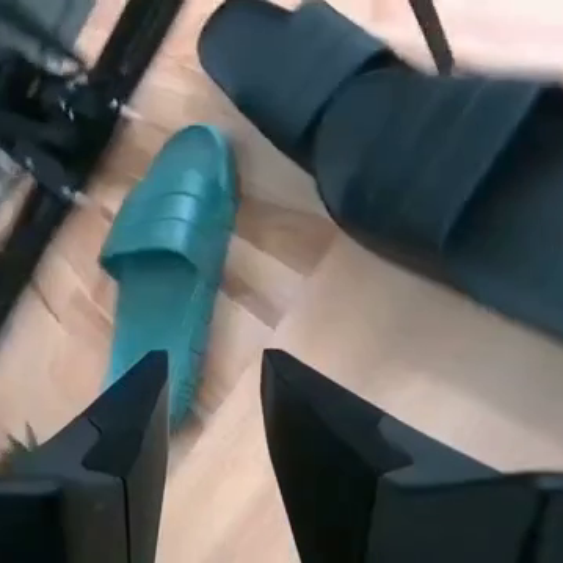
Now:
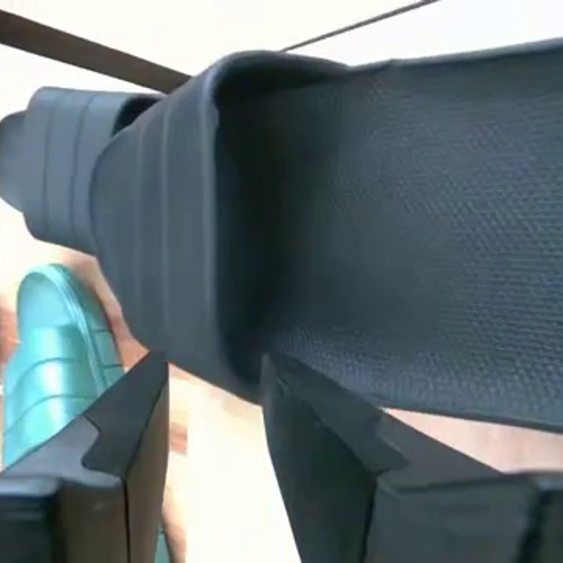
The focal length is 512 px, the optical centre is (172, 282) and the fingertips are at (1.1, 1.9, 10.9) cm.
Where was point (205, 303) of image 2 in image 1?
[449, 215]
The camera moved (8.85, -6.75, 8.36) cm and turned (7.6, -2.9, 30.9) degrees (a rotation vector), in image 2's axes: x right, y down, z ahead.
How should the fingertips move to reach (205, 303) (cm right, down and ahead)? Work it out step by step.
Match in image 1: (449, 215)
Lens distortion: small
Corrected for the turn = (449, 215) rotated by (-7.6, 2.9, -30.9) degrees = (417, 140)
Parallax in x = 417 - 205 = 212 px
Pixels from centre = 417 - 172 = 245 px
Depth = (focal length · move right - pixels from centre · move ahead) / parallax = (512 · 8.85 - 245 · 8.36) / 212 = (4531.2 - 2048.2) / 212 = 2483 / 212 = 11.7 cm
Right of the camera = (x - centre x) · depth / focal length = (205 - 172) · 11.7 / 512 = 0.8 cm
Down from the camera = (y - centre y) · depth / focal length = (303 - 282) · 11.7 / 512 = 0.5 cm
From the fingertips = (right, down, depth) - fingertips = (0.8, 0.5, 11.7) - (1.1, 1.9, 10.9) = (-0.3, -1.4, 0.8) cm
Between the fingers? maybe
